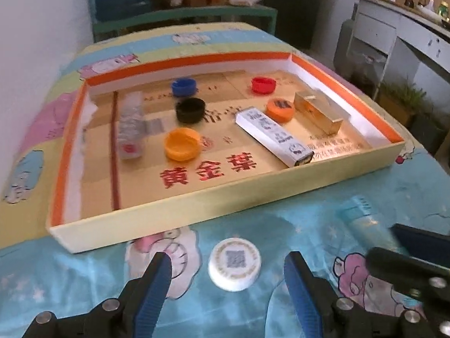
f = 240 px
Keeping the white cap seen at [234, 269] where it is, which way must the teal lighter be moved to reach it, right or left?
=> left
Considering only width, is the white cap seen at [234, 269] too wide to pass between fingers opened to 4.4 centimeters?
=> No
